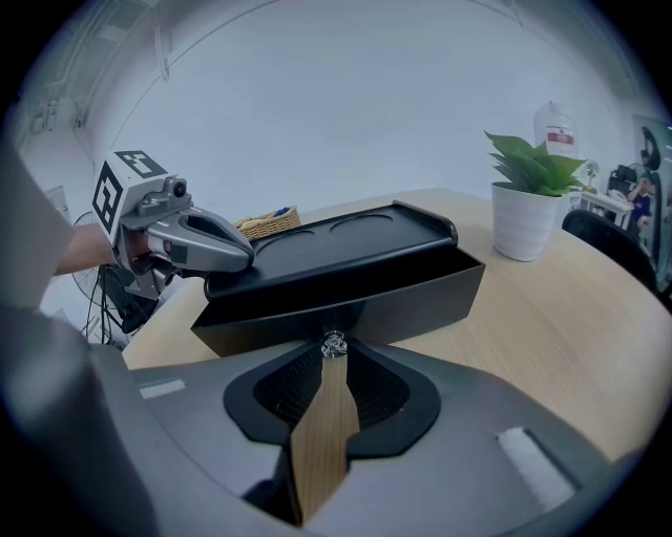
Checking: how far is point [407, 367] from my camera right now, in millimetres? 62 millimetres.
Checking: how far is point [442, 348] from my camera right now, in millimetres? 109 millimetres.
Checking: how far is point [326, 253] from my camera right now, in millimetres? 152 millimetres.
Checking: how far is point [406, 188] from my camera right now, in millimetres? 743 millimetres.
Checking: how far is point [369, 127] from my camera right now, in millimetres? 601 millimetres.
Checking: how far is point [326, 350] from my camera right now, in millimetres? 107 millimetres.
